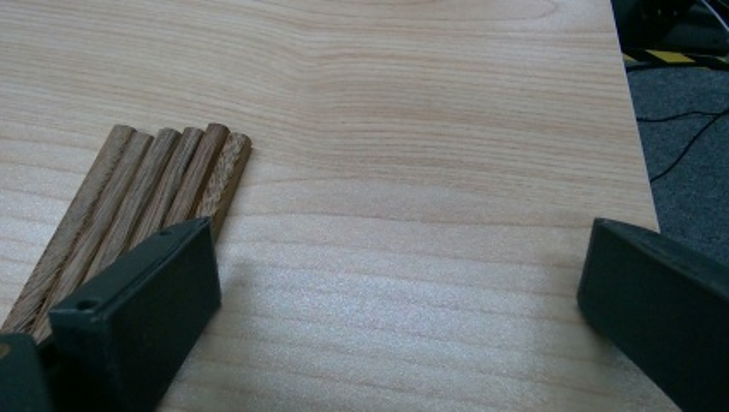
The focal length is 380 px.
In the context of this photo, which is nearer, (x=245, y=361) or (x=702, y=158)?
(x=245, y=361)

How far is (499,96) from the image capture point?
0.127 meters

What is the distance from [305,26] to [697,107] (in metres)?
1.179

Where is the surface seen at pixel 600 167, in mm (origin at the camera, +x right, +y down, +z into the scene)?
(73, -12, 115)

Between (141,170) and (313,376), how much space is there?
0.244ft

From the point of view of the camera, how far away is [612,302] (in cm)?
7.5

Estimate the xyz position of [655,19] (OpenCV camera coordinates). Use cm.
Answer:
(80.2, -51.0, 101.6)

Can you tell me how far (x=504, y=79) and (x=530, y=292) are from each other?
0.247 feet

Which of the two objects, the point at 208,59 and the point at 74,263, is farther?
the point at 208,59

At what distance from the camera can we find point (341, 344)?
9.2 cm

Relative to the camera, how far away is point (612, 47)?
138 mm

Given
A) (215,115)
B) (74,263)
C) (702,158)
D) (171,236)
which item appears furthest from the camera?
(702,158)

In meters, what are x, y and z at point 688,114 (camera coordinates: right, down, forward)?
(0.810, -0.228, 0.922)

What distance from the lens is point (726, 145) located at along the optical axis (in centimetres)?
88.0

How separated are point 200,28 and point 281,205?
0.086 metres

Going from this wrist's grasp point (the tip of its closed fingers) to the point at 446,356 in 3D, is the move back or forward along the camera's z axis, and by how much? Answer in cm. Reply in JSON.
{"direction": "back", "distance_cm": 2.2}

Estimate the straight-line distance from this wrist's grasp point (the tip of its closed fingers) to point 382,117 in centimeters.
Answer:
3.7

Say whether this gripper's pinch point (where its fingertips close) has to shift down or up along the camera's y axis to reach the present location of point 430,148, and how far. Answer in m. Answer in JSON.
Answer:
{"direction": "up", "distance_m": 0.025}

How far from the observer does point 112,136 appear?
0.113 meters

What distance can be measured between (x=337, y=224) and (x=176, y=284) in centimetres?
4.8

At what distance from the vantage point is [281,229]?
106 millimetres

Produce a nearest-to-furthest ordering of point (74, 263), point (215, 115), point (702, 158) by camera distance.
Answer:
point (74, 263) → point (215, 115) → point (702, 158)

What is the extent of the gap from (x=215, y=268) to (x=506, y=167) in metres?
0.087

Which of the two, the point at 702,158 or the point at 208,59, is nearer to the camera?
the point at 208,59

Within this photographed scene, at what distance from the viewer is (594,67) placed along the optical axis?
5.25 inches

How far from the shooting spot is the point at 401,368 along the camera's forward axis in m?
0.089

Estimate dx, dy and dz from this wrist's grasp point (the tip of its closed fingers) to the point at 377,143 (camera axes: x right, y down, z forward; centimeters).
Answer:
(-0.4, -2.6, 0.6)
